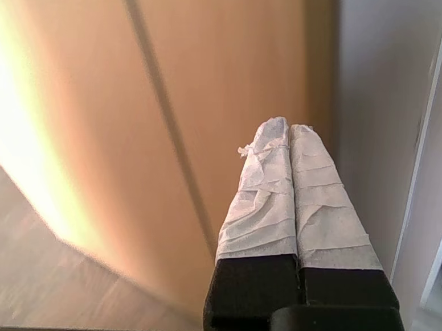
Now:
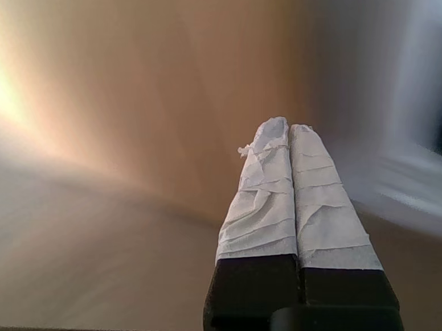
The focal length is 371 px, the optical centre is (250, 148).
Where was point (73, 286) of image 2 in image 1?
out of view
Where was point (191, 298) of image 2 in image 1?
out of view
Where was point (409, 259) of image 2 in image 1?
out of view
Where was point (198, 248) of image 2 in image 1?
out of view
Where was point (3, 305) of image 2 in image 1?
out of view
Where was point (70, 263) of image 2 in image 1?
out of view
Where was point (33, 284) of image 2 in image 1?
out of view
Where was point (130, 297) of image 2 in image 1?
out of view
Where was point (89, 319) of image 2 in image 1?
out of view
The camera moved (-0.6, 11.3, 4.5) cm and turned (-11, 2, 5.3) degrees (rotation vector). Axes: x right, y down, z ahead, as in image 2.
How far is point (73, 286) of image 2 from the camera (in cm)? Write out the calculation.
Match in image 1: out of view, so can't triangulate
Depth by eye: about 81.4 cm
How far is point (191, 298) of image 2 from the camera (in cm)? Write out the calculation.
Match in image 1: out of view, so can't triangulate
Depth by eye: about 75.4 cm
